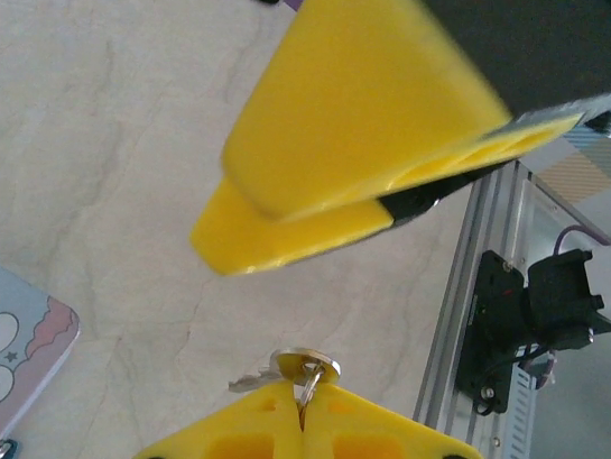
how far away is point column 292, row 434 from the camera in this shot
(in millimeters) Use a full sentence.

From the lens, point column 292, row 434 is about 69 mm away.

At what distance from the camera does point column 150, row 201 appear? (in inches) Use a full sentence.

The z-distance from the camera to point column 150, row 201 is 15.6 in.

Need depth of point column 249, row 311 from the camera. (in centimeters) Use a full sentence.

Point column 249, row 311 lies at roughly 39.9 cm from the camera.

